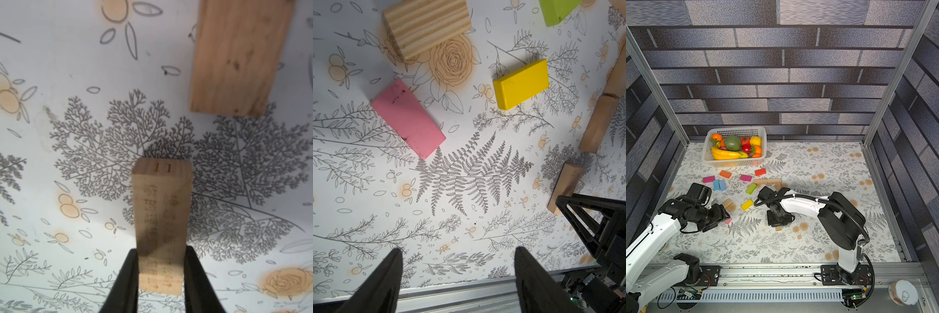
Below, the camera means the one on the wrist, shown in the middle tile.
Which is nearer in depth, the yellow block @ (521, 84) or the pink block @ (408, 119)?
the pink block

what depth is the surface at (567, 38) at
8.0 inches

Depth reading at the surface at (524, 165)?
9.4 inches

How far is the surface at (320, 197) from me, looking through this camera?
5.4 inches

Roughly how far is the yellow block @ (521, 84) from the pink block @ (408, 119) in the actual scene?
4.5 inches

